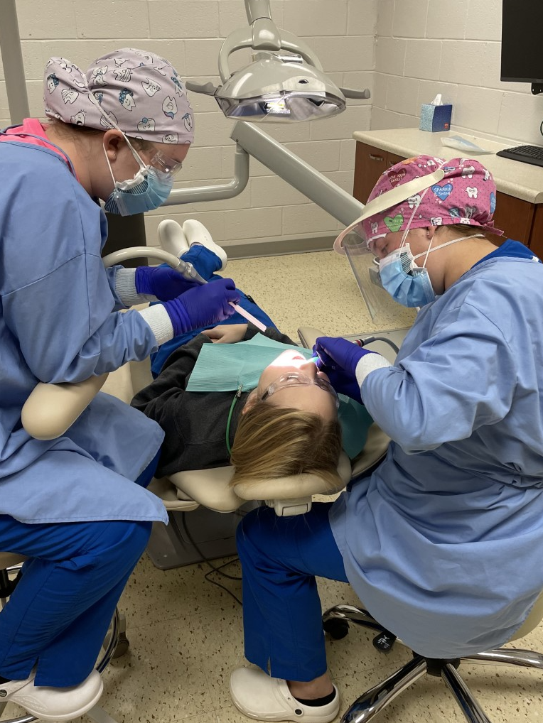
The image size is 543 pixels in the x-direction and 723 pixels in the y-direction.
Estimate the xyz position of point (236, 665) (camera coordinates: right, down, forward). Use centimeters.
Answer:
(-9, 79, 173)

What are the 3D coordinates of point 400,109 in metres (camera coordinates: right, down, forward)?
(0.82, -1.60, 4.37)

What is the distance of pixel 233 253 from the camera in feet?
15.4

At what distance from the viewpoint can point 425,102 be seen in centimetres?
411

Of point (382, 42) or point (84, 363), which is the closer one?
point (84, 363)

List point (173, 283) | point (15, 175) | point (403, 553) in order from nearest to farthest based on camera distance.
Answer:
point (15, 175) < point (403, 553) < point (173, 283)

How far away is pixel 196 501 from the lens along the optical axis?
1450 mm

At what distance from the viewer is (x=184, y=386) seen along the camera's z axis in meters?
1.77

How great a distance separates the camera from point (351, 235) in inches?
56.1

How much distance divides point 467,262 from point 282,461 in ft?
1.69

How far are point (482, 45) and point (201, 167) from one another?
5.86ft

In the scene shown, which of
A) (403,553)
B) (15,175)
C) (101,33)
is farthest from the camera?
(101,33)

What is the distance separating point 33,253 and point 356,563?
84cm

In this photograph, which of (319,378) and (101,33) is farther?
(101,33)

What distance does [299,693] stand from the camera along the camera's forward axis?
155cm

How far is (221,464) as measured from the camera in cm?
155

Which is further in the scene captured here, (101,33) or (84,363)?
(101,33)

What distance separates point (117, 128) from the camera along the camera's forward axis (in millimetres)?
1290

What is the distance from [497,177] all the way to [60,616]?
7.59ft

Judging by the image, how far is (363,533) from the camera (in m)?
1.36

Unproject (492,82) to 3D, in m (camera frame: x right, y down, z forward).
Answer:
(1.12, -1.42, 3.52)

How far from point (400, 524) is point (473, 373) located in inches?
15.5

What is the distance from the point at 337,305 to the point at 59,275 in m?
2.93
